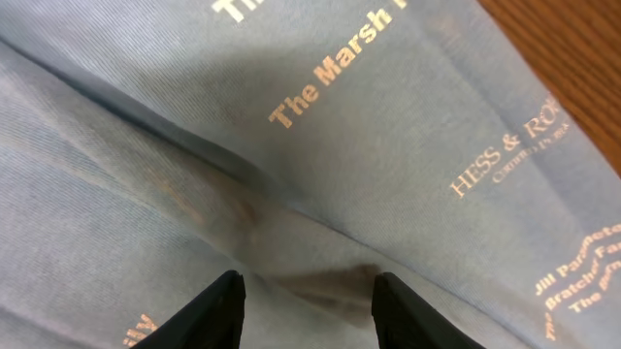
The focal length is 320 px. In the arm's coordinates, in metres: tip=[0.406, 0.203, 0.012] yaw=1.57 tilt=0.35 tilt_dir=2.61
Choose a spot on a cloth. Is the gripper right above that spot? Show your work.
Cloth: pixel (320, 145)
Going straight down, the gripper lands at: (299, 266)
Error right in the image ~ 0.008 m
Error up in the image ~ 0.043 m
Image right, in the arm's axes = (cos(yaw), sin(yaw)) = (cos(1.57), sin(1.57)) = (0.001, 1.000)
Image up, in the arm's axes = (-sin(yaw), cos(yaw)) = (-1.000, 0.001)
Move = error right * image right + error up * image up = 0.008 * (0.001, 1.000) + 0.043 * (-1.000, 0.001) = (-0.043, 0.008) m
Target = tip + move = (0.406, 0.203) + (-0.043, 0.008) = (0.363, 0.211) m
Distance to move = sqrt((-0.043)**2 + 0.008**2) = 0.044 m
Lined up (within 0.02 m)? 0.044 >= 0.02, so no
